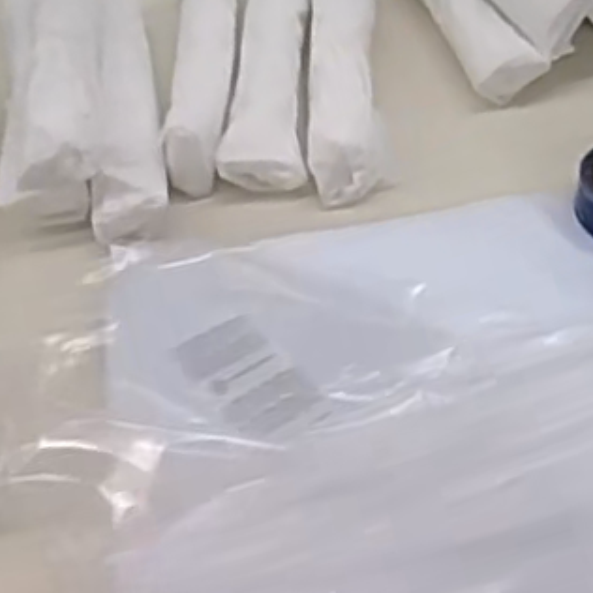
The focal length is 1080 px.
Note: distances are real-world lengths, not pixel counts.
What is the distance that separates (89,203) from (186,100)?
0.11 metres

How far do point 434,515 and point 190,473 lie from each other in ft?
0.38

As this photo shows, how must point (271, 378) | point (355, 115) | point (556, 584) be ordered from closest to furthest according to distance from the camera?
1. point (556, 584)
2. point (271, 378)
3. point (355, 115)

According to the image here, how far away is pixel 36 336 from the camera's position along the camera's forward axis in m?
0.66

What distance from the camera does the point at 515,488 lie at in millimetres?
502

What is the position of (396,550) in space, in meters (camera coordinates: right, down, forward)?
(0.046, 0.117, 0.493)

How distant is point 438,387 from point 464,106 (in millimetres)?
341

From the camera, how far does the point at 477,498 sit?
0.50 meters

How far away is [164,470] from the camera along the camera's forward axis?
50.4 centimetres

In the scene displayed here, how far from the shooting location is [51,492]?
0.53m

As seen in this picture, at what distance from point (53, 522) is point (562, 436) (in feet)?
0.81

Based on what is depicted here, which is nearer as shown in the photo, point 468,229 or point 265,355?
point 265,355

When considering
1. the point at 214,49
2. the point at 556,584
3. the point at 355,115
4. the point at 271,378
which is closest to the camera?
the point at 556,584

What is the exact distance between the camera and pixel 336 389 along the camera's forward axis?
58.3 cm

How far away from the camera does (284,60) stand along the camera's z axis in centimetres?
77.8

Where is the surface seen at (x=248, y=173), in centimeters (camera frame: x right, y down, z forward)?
(-3.2, -8.4, 73.4)

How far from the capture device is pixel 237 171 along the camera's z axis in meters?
0.73

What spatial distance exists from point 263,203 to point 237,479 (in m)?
0.28

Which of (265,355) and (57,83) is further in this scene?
(57,83)

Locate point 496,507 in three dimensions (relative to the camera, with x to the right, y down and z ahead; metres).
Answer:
(0.094, 0.099, 0.500)

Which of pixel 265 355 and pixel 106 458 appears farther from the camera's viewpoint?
pixel 265 355

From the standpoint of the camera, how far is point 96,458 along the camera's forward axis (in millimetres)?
520

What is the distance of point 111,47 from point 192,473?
0.42 metres
